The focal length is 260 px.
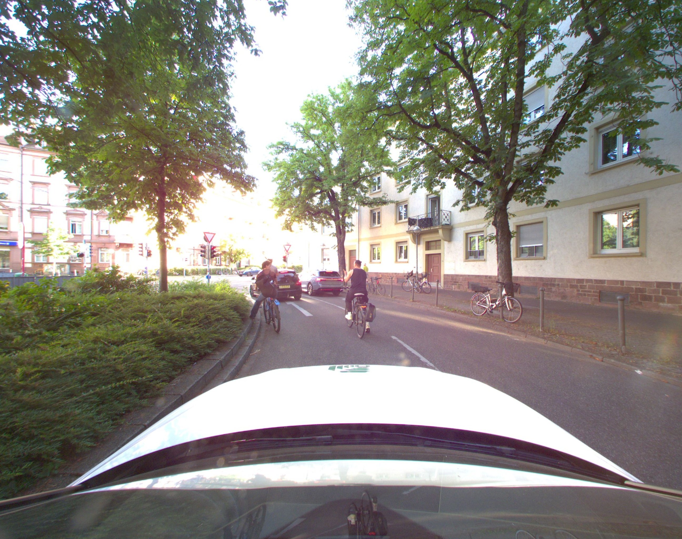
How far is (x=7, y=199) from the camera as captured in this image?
3437cm

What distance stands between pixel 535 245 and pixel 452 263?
4.81 meters

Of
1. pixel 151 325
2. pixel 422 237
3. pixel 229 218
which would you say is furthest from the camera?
pixel 229 218

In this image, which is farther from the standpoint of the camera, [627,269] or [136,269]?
[136,269]

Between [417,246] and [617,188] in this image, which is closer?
[617,188]

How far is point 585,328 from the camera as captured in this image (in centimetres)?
607

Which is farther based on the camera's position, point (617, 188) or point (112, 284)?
point (617, 188)

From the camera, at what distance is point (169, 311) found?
4.90 m

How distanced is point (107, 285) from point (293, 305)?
6.01 m

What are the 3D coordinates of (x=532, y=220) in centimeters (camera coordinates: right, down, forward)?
(838, -210, 1143)

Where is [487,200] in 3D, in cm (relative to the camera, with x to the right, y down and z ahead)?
(443, -208, 800)

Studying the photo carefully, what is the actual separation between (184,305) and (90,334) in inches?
70.5

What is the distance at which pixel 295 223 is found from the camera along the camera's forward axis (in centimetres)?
2364

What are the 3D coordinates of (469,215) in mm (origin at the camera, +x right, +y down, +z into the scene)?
(7139, -2964, 14717)

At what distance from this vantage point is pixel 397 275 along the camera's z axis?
20.1m

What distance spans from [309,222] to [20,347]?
2126cm

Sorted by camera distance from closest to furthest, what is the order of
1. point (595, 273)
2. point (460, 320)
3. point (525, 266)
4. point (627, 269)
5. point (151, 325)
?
point (151, 325) < point (460, 320) < point (627, 269) < point (595, 273) < point (525, 266)

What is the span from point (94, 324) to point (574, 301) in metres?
14.0

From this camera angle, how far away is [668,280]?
294 inches

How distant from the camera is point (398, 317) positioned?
312 inches

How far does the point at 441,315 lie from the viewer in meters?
8.32

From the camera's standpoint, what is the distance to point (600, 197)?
9112 millimetres

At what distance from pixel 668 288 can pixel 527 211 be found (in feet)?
17.6
